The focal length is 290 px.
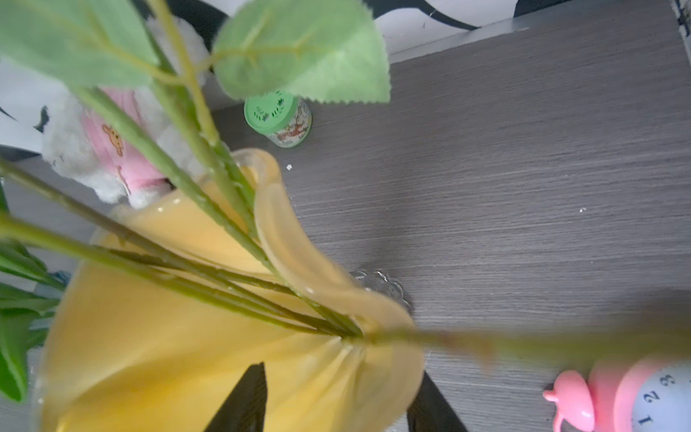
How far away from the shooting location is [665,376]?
188 mm

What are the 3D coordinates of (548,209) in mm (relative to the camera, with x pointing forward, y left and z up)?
(258, -186, 6)

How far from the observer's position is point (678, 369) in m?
0.188

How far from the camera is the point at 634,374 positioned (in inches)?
7.31

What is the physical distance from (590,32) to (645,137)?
0.114m

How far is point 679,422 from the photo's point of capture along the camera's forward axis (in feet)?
0.598

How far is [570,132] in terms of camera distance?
10.52 inches

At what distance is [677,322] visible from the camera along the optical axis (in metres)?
0.212

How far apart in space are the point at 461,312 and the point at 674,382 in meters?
0.136

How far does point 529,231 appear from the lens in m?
0.260

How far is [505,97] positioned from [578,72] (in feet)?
0.217

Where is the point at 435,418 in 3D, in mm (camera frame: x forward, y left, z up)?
(67, -21, -45)

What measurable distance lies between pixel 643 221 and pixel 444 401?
27.5 cm

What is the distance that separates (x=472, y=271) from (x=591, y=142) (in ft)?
0.503

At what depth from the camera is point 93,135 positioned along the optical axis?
0.384 meters

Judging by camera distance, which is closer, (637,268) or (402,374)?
(402,374)

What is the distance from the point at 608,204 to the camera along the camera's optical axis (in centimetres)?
24.4

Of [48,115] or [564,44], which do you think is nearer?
[564,44]

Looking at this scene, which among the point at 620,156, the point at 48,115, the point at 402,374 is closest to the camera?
the point at 402,374

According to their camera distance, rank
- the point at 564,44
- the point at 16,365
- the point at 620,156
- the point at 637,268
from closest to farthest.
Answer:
the point at 16,365 < the point at 637,268 < the point at 620,156 < the point at 564,44

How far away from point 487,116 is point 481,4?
113 mm

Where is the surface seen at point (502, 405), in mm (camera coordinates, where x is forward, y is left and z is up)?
(238, -132, -149)

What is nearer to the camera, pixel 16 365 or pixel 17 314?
pixel 16 365
